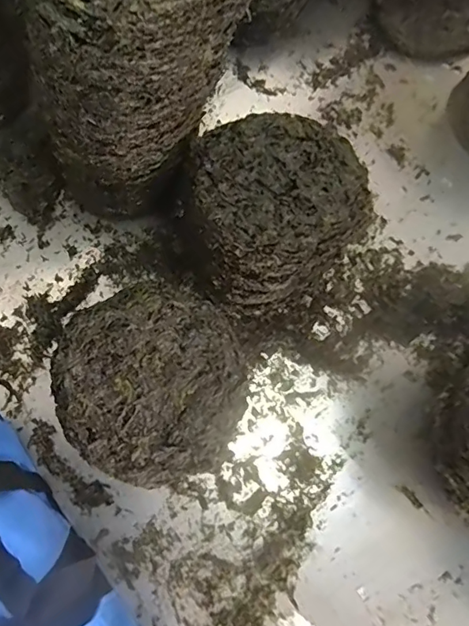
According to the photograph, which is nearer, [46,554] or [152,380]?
[46,554]

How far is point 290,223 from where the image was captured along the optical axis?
1.697ft

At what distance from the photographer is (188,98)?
45.2 centimetres

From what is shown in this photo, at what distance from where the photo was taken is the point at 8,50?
0.569 metres

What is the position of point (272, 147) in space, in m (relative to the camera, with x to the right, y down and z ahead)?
(0.039, -0.195, 0.551)

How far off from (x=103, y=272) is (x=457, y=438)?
0.493 m

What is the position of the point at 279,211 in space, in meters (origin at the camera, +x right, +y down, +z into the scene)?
(0.044, -0.113, 0.522)

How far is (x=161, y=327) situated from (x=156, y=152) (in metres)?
0.209

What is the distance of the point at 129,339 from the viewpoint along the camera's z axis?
464 mm

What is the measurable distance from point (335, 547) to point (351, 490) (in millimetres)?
73

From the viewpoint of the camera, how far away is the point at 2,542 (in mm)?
352

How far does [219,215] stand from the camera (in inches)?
19.95

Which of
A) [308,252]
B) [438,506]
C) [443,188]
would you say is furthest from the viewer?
[443,188]

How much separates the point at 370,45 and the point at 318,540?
0.783 m

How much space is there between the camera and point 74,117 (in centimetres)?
44.2

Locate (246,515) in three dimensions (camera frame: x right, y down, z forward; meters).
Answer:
(0.007, 0.260, 0.633)

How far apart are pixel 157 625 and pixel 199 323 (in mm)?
397

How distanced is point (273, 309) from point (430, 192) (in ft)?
1.042

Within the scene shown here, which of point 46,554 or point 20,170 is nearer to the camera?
point 46,554

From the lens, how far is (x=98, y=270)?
0.671 meters

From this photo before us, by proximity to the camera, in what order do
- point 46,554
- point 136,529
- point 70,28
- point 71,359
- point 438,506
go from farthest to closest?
point 438,506
point 136,529
point 71,359
point 46,554
point 70,28

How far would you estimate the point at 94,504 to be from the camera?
0.603m
